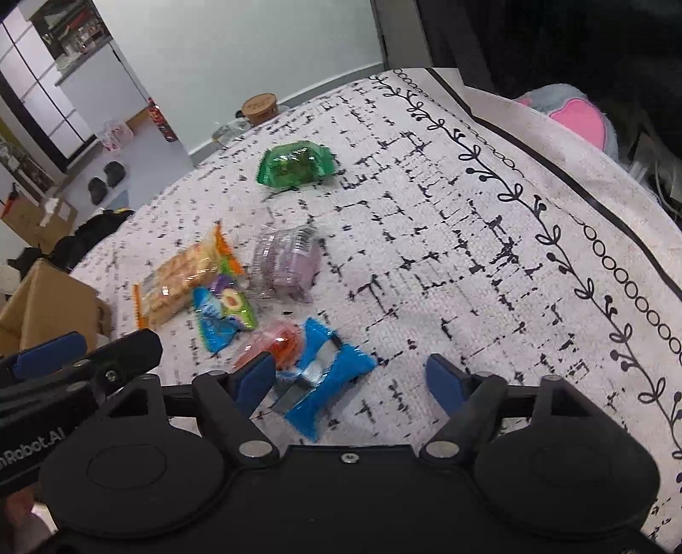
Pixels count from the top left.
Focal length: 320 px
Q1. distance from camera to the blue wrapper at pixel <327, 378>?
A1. 16 cm

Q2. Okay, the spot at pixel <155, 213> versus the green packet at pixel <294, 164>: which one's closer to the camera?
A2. the green packet at pixel <294, 164>

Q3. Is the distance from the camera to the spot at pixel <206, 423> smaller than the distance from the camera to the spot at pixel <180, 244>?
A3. yes

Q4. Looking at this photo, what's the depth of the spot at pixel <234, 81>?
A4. 99 cm

